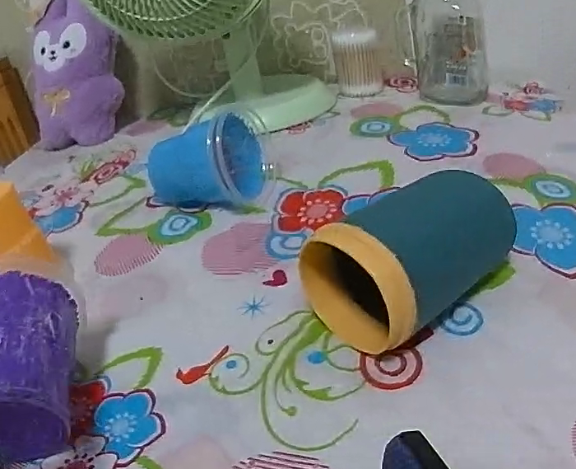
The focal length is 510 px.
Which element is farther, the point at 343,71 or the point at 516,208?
the point at 343,71

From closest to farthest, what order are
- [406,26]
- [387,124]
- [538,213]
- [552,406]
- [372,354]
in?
[552,406] → [372,354] → [538,213] → [387,124] → [406,26]

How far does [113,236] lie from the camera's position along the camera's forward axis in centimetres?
37.5

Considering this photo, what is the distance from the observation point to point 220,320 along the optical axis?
271 mm

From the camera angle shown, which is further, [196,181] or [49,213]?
[49,213]

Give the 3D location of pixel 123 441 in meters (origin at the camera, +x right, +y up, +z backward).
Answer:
(-0.072, -0.093, -0.205)

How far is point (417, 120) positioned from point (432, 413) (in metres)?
0.352

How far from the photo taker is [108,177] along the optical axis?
0.496m

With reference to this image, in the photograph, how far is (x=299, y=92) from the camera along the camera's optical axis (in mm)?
554

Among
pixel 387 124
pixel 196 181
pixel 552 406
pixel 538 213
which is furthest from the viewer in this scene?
pixel 387 124

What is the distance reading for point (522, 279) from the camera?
262 mm

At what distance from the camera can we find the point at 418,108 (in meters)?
0.527

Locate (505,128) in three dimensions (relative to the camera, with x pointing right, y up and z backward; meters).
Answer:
(0.211, 0.103, -0.448)

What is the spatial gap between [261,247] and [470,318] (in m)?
0.143

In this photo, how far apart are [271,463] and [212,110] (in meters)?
0.443

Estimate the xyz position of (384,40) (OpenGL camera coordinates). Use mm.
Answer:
(134, 253, -624)

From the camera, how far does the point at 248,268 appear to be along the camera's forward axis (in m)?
0.311

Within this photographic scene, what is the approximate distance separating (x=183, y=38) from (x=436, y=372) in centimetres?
39.9

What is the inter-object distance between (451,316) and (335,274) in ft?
0.210

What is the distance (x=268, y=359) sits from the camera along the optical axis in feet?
0.787

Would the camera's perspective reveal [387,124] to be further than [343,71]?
No

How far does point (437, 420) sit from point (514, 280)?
10.6cm

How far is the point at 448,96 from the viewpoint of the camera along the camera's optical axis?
1.695 feet
